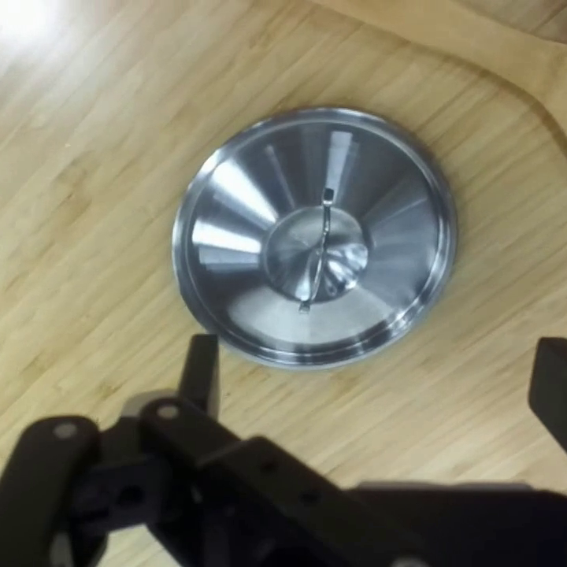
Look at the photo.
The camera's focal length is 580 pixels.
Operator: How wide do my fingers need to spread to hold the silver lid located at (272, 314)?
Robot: 11.7cm
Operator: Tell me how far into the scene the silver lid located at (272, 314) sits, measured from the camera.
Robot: 25.7cm
